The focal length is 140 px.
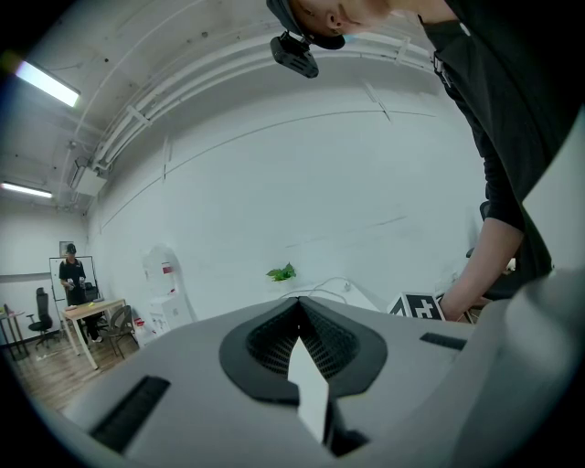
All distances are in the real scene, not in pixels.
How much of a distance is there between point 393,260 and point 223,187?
150.3 cm

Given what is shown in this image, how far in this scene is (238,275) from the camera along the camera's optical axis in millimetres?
1058

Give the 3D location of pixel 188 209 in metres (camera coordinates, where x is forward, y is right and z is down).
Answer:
(1.112, -0.984, -0.215)

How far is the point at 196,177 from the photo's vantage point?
1.106m

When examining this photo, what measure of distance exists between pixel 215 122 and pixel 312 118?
98.6cm

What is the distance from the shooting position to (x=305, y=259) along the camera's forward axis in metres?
1.006

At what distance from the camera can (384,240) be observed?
933mm

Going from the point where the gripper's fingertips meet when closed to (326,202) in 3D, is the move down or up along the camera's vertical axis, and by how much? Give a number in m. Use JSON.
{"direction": "up", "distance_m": 0.274}

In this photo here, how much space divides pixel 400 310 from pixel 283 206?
0.943m

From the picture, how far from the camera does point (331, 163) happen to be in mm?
971

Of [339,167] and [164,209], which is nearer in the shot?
[339,167]

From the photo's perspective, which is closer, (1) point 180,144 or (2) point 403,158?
(2) point 403,158

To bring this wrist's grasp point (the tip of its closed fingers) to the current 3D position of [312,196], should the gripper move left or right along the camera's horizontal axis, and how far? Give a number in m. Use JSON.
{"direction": "right", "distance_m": 0.131}

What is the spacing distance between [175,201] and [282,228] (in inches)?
45.74

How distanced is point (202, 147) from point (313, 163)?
110.7 cm

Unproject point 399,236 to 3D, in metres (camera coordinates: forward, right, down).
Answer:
(0.917, 0.826, 0.029)

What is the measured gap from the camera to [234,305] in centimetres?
105.6

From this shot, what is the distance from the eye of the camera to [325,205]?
98.3cm

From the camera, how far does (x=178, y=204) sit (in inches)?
44.38

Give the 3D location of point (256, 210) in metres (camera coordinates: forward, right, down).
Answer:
(1.042, -0.286, -0.170)

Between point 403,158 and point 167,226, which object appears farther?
point 167,226

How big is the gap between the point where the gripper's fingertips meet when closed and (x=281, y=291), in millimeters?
997

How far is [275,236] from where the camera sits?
102.8 centimetres

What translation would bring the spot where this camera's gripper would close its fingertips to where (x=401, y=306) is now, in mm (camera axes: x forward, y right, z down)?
(52, 155, 58)

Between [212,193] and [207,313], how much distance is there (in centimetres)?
113.3
